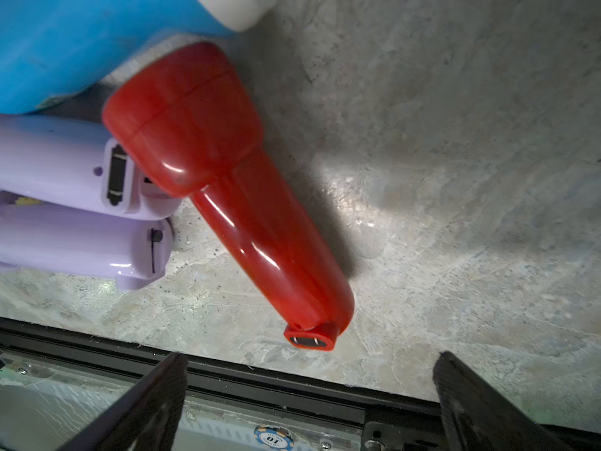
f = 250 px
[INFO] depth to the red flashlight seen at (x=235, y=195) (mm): 92
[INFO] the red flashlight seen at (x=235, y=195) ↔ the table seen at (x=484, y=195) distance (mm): 105
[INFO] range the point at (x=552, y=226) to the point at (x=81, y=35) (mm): 197
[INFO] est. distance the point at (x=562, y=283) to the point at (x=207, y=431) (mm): 329
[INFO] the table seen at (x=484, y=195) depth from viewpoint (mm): 109
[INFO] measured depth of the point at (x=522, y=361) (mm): 151
